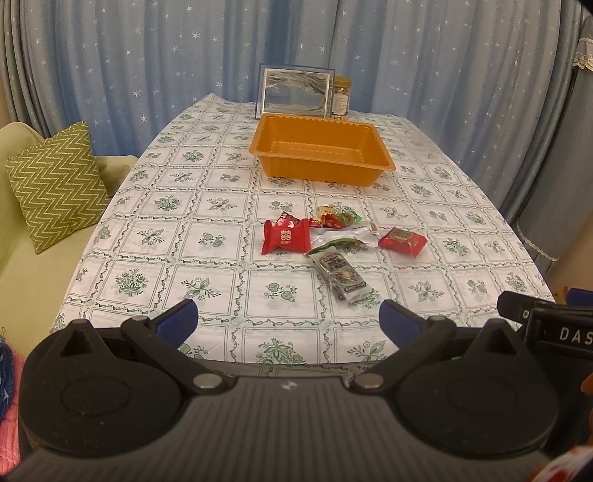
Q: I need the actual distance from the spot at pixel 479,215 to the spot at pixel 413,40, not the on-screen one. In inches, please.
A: About 27.6 inches
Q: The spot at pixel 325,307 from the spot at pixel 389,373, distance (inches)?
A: About 10.4 inches
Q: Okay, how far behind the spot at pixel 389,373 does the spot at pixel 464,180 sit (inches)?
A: About 21.3 inches
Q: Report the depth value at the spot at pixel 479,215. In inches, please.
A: About 19.4 inches
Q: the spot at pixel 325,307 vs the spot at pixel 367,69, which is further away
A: The spot at pixel 367,69
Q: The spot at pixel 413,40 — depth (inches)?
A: About 29.0 inches
